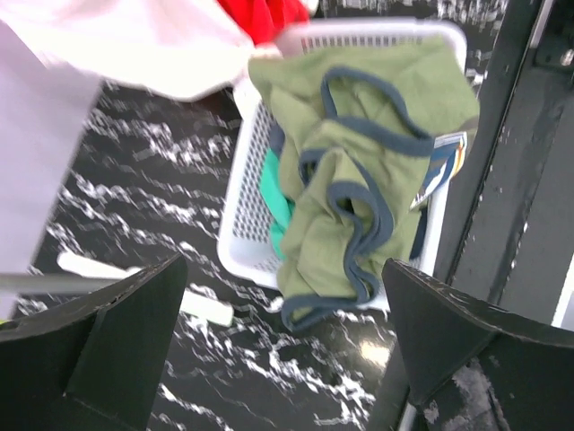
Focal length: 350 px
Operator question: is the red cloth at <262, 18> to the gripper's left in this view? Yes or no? yes
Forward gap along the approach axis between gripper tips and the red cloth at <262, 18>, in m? 0.370
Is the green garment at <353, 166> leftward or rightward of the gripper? right
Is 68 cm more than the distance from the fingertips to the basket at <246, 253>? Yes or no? yes
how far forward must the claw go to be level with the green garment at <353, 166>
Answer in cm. 16.3
